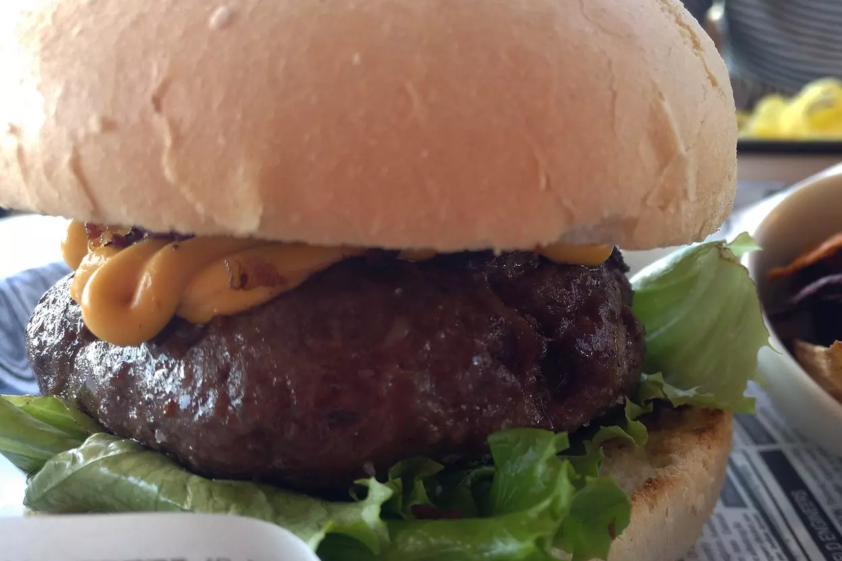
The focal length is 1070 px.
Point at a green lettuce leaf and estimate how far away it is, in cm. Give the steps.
Location: (389, 531)
Edges: (0, 423), (605, 557)
Size in the image = √((605 − 0)² + (557 − 423)²) = 620 px
Actual size ≈ 10.0 cm
Depth = focal length × actual size / size in the image = 1070 × 10.0 / 620 = 17.3 cm
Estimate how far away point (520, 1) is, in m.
0.17
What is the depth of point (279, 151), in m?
0.16
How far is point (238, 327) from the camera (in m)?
0.18
